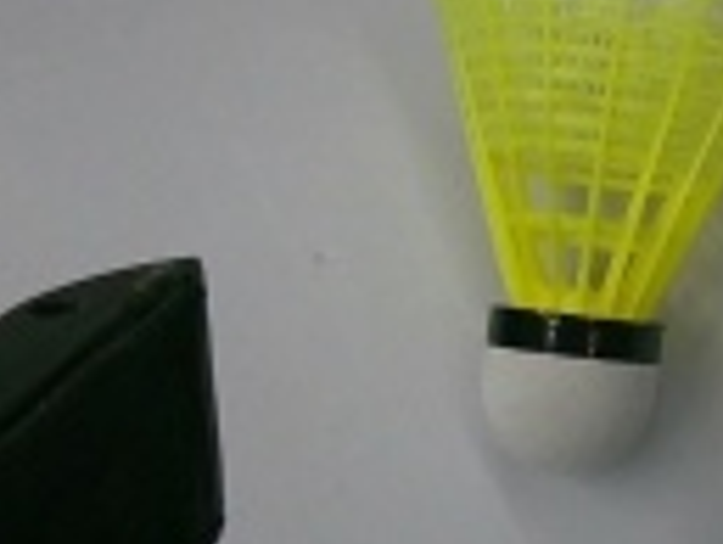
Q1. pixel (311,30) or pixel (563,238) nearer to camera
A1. Pixel (563,238) is nearer.

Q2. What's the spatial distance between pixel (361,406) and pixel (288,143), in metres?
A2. 0.052 m or so.

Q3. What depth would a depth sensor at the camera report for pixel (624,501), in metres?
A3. Approximately 0.188 m.

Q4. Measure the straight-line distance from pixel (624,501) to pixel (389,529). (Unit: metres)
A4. roughly 0.037 m

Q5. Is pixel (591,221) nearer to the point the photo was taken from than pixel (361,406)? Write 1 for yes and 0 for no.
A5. 1

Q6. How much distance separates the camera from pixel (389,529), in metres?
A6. Close to 0.198 m.

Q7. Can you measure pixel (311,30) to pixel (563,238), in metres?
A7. Roughly 0.083 m in a straight line.

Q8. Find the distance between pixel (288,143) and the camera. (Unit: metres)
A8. Approximately 0.230 m.

